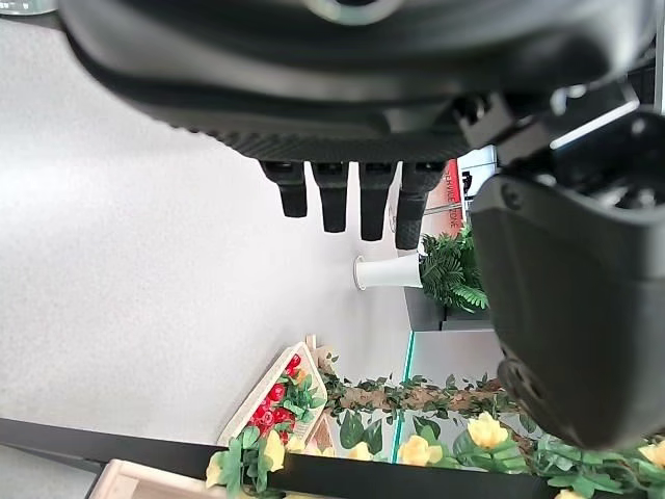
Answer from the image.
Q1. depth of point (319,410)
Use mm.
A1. 1062 millimetres

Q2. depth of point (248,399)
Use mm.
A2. 962 millimetres

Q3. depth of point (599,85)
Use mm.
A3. 49 millimetres

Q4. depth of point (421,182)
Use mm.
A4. 115 millimetres

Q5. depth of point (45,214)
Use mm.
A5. 577 millimetres

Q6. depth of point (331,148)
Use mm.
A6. 75 millimetres

